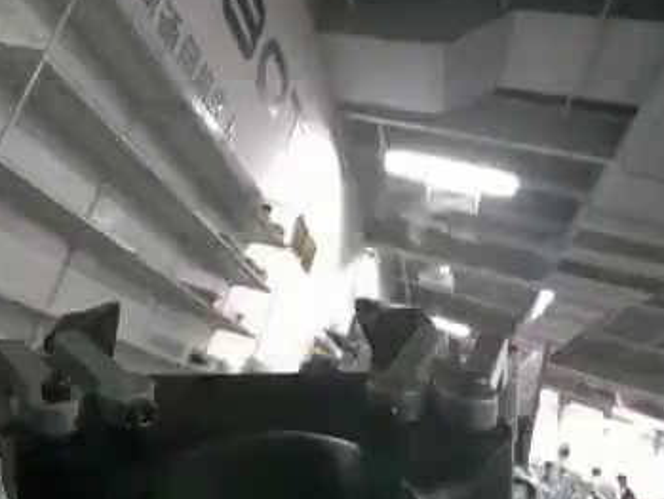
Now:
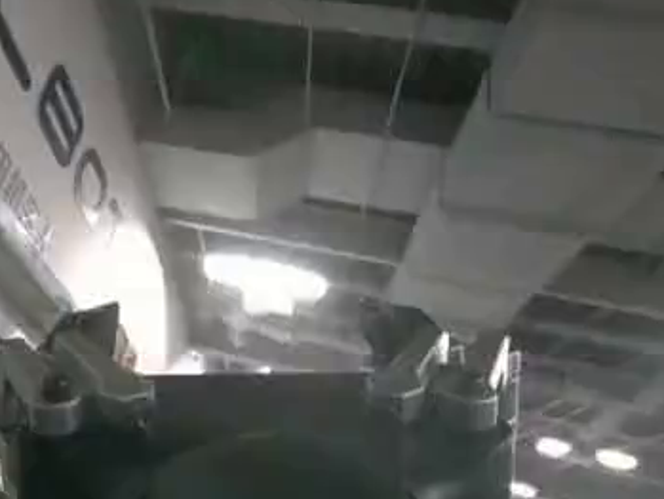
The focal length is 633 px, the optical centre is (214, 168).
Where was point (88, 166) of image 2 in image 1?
[270, 59]
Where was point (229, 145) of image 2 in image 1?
[416, 33]
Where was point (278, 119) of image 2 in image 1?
[472, 2]
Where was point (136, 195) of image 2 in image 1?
[316, 88]
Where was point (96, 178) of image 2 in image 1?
[277, 70]
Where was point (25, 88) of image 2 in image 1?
out of view
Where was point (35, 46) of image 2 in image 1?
out of view
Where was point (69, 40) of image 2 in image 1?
out of view
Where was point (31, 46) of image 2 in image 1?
out of view
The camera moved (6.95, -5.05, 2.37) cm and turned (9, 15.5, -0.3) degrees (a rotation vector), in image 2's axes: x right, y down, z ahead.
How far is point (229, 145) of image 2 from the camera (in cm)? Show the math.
In image 1: (416, 33)
Lens distortion: small
Corrected for the turn = (416, 33) rotated by (-9, -15.5, 0.3) degrees = (236, 139)
Disparity in x = 236 - 229 = 7 px, too small to triangulate
Depth by eye: about 524.6 cm
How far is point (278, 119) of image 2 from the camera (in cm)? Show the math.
In image 1: (472, 2)
Lens distortion: small
Corrected for the turn = (472, 2) rotated by (-9, -15.5, 0.3) degrees = (284, 114)
Disparity in x = 284 - 278 = 6 px, too small to triangulate
Depth by eye: about 528.3 cm
